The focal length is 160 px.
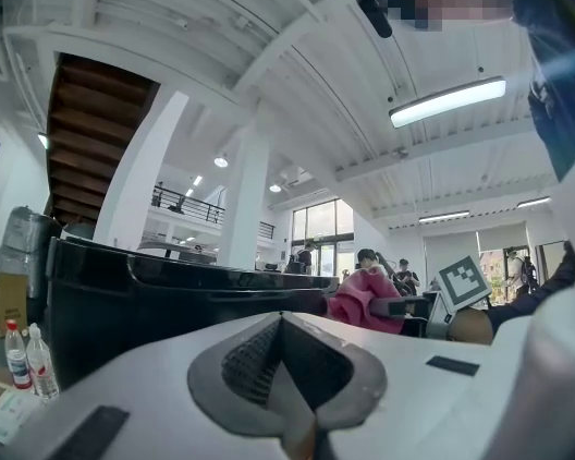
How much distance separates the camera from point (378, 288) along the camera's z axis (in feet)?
0.810

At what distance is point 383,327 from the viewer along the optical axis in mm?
210

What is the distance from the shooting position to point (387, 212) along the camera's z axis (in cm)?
361.1

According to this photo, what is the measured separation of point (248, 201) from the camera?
1.226m

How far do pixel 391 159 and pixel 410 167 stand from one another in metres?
0.593

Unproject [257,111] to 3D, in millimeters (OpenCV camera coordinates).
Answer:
(-287, -1189, 1427)

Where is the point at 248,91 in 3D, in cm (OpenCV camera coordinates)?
(-37.6, -142.8, 136.2)

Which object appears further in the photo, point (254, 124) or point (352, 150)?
point (352, 150)

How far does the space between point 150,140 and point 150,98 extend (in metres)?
0.622

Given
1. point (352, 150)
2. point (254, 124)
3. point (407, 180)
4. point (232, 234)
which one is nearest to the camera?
point (232, 234)

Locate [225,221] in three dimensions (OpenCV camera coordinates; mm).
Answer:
(-484, -66, 1241)

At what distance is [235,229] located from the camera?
3.653 feet

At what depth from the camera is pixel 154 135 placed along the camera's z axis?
108.3 cm

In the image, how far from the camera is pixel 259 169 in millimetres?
1348

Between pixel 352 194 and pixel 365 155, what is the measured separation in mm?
941

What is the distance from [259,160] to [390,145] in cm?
178.0

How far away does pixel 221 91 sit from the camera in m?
1.143

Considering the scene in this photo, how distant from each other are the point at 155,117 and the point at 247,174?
92.7 centimetres

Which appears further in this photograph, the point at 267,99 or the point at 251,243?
the point at 267,99

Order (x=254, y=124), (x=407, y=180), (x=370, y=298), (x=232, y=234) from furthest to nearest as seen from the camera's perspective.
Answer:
1. (x=407, y=180)
2. (x=254, y=124)
3. (x=232, y=234)
4. (x=370, y=298)

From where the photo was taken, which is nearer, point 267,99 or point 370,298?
point 370,298

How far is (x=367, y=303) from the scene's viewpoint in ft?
0.780

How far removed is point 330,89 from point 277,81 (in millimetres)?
524
